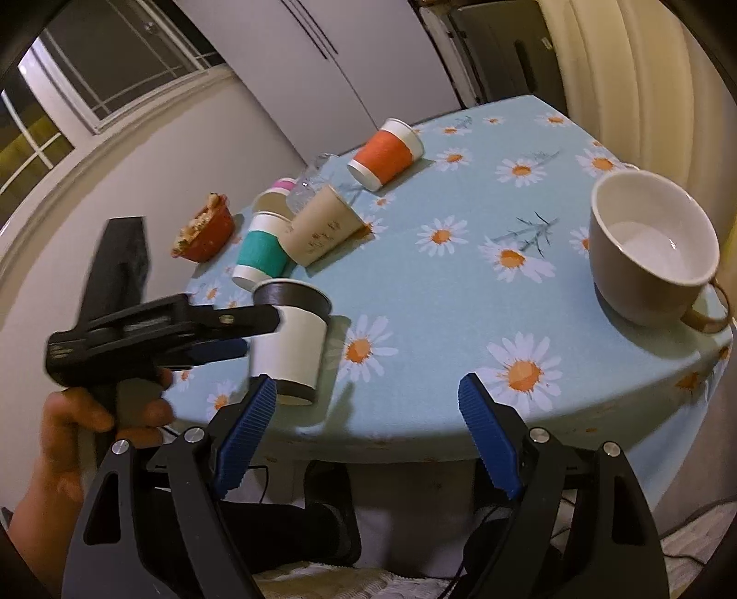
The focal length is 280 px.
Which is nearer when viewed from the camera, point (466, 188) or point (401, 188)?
point (466, 188)

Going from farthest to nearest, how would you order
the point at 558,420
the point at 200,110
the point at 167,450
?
the point at 200,110, the point at 558,420, the point at 167,450

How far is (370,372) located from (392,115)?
1.60m

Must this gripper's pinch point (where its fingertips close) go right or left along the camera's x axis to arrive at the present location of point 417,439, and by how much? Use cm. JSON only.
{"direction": "right", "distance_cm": 3.5}

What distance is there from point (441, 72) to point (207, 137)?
1224 mm

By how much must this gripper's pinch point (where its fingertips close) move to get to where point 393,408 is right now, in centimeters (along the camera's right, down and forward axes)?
(1.9, 3.7, 6.5)

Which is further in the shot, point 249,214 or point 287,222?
point 249,214

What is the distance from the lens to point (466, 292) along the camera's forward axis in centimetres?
21.6

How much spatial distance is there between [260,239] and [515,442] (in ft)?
1.10

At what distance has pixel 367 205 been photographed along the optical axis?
14.06 inches

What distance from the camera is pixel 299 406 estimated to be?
9.21 inches

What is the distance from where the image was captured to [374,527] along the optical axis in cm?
47.7

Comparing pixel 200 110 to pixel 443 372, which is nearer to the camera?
pixel 443 372

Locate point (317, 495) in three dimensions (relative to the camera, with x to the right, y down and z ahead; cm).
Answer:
(-10.5, 41.2, 51.3)

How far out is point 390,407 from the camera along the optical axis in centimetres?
19.6

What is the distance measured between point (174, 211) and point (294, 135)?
3.246 ft

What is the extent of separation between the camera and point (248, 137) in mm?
1207

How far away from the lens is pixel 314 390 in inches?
8.53

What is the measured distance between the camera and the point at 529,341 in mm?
170

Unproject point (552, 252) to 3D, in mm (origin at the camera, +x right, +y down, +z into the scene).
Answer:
(154, -45, 193)

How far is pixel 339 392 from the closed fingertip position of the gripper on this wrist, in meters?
0.10

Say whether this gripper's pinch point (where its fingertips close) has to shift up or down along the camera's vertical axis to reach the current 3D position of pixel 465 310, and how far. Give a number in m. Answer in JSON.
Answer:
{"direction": "up", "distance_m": 0.034}

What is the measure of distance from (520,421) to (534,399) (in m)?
0.09

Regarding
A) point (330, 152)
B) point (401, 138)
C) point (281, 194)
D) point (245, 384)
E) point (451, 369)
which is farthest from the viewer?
point (330, 152)

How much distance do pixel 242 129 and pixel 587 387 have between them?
5.322ft

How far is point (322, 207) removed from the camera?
0.949ft

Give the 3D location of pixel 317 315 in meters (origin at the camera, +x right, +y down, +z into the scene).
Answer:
(-0.040, 0.007, 0.236)
